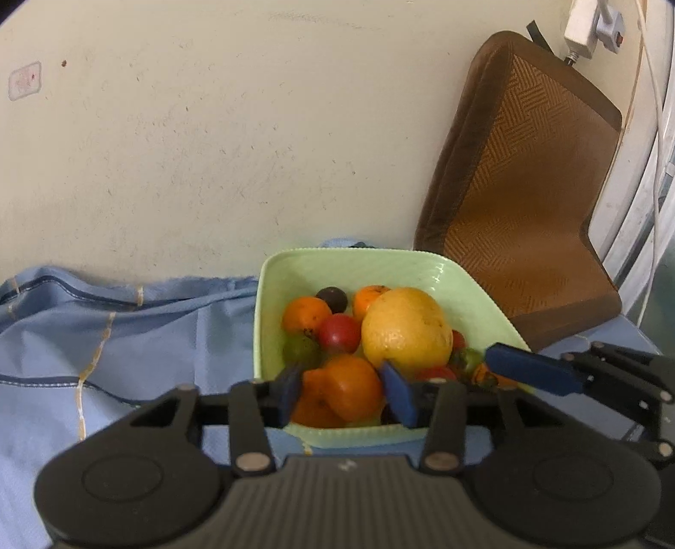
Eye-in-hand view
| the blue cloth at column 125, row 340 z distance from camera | 0.201 m |
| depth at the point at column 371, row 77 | 0.205 m |
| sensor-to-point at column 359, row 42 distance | 0.184 m |
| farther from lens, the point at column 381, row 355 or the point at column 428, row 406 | The point at column 381, row 355 |
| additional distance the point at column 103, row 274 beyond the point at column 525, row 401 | 0.145 m |
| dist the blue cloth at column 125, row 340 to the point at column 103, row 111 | 0.168 m |
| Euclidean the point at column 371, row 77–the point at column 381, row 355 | 0.196 m |
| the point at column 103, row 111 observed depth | 0.151 m |
